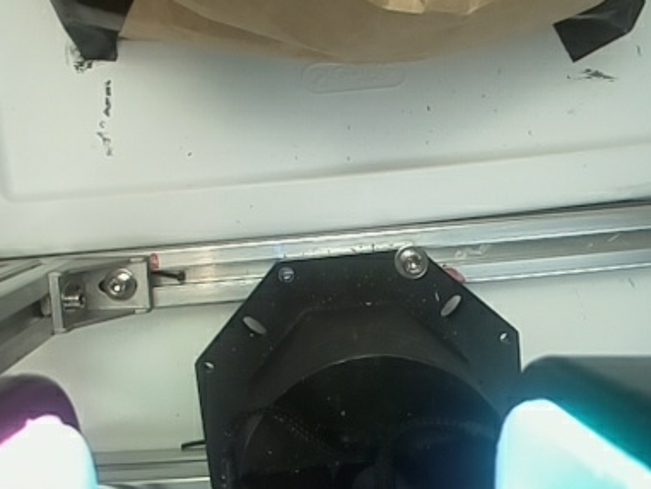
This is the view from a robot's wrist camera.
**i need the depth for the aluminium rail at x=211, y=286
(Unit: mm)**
293 mm

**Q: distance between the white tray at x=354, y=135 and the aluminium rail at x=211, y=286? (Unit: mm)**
107 mm

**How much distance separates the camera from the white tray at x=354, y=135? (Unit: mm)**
285 mm

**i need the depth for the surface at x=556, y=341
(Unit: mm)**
298 mm

